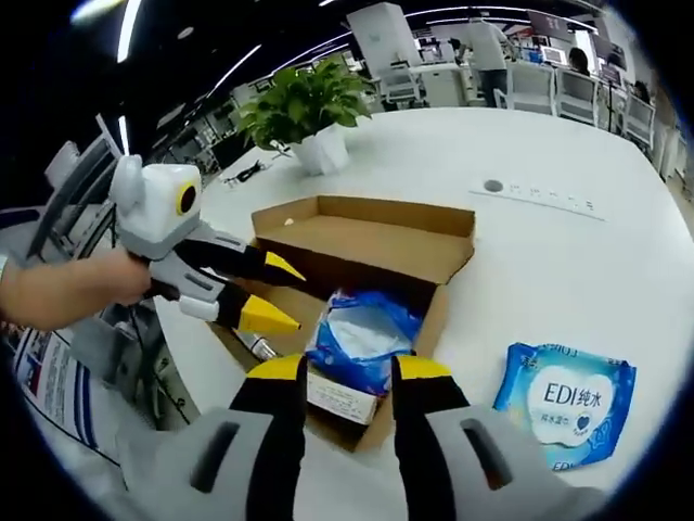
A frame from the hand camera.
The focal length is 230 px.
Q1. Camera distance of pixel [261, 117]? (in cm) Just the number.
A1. 47.1

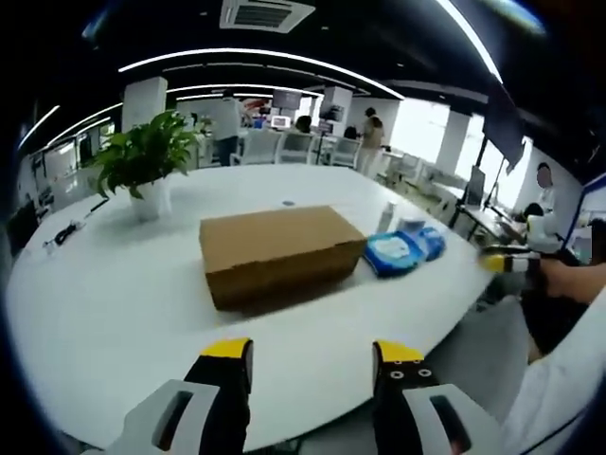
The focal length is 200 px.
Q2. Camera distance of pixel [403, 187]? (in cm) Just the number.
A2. 431.6

